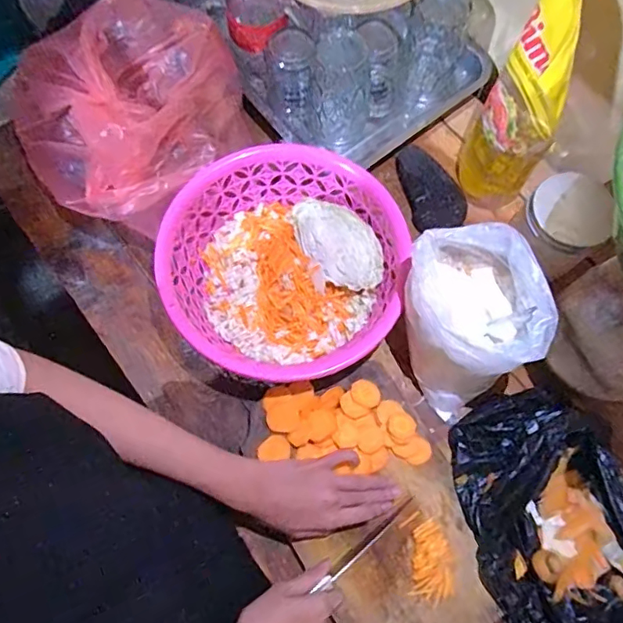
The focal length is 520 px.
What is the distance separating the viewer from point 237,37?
687mm

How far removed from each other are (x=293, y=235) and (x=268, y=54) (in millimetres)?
239

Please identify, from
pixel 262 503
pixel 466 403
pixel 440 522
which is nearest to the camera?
pixel 262 503

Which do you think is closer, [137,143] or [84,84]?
[137,143]

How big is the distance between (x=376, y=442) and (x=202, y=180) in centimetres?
34.0

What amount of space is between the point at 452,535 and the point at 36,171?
0.637 meters

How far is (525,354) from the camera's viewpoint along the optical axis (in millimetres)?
440

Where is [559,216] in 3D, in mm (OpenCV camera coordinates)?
(260, -100, 549)

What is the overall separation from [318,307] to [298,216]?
0.109 metres

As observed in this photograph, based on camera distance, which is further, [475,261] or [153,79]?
[153,79]

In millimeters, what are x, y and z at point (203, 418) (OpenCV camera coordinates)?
(-120, 118, 579)

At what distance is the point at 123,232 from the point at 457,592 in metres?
0.544

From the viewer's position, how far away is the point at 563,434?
50.8 centimetres

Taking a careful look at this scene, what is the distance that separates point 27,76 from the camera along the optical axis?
0.653 m

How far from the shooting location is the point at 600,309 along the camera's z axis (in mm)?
508

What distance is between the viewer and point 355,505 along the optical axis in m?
0.512

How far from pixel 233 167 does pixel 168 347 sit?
22.0 cm

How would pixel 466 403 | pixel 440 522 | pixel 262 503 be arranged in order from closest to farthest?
pixel 262 503 → pixel 440 522 → pixel 466 403

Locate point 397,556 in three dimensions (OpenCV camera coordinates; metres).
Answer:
(0.085, 0.243, 0.521)

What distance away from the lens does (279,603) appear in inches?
17.64

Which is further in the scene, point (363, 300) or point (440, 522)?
point (363, 300)

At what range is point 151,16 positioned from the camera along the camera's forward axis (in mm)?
606

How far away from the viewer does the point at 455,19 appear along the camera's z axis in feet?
2.014
